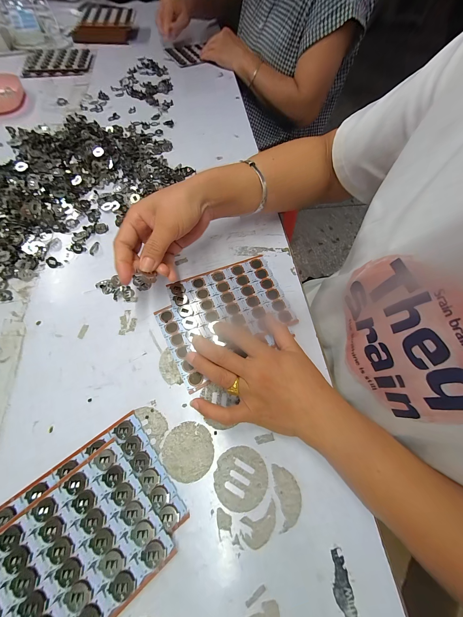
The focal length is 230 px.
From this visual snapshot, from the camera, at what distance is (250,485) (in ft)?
0.76

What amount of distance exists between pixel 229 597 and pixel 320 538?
0.09 meters

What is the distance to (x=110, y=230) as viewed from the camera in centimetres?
37.0

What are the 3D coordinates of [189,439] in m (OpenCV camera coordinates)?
(-0.046, 0.143, 0.248)

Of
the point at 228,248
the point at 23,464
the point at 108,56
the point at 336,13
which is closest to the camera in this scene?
the point at 23,464

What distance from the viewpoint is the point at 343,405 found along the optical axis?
0.759 feet

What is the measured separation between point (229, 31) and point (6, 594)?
106.0 cm

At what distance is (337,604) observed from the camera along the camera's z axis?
0.647 ft

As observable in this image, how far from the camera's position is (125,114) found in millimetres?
515

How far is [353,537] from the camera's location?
216mm

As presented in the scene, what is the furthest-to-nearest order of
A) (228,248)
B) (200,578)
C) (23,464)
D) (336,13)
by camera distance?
1. (336,13)
2. (228,248)
3. (23,464)
4. (200,578)

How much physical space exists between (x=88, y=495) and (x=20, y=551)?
6.3 cm

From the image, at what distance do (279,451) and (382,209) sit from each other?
0.28m

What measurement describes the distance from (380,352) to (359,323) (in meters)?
0.04

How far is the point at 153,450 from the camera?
0.24 meters

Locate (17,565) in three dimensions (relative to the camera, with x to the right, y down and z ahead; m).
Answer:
(-0.184, 0.221, 0.196)

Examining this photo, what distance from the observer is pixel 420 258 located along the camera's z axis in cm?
17.8

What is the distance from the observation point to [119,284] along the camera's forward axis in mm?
324

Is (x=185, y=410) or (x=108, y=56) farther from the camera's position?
(x=108, y=56)

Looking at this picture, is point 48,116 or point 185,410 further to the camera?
point 48,116

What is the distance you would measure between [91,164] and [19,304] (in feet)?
0.92

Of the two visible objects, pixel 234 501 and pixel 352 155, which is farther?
pixel 352 155

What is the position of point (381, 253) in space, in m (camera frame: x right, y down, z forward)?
(0.135, -0.050, 0.205)
